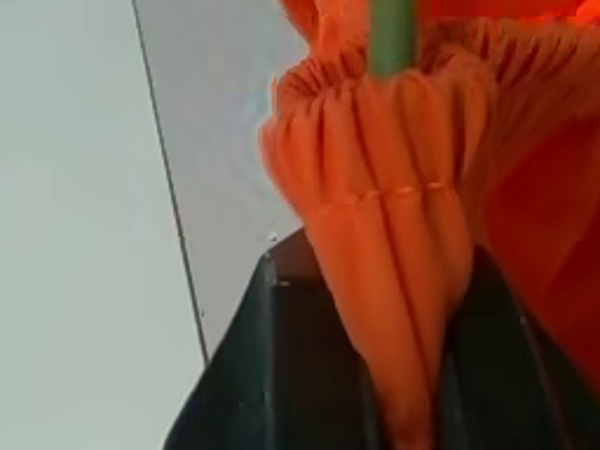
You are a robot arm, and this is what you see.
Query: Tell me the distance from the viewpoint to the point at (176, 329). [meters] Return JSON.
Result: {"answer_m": 0.362}
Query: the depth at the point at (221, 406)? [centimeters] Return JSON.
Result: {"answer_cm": 6.6}
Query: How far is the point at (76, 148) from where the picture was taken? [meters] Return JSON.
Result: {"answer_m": 0.434}
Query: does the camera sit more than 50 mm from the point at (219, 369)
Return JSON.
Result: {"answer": true}
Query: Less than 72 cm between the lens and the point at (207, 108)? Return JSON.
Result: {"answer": true}
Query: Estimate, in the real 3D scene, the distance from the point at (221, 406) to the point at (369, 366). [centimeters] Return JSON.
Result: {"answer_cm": 1.1}
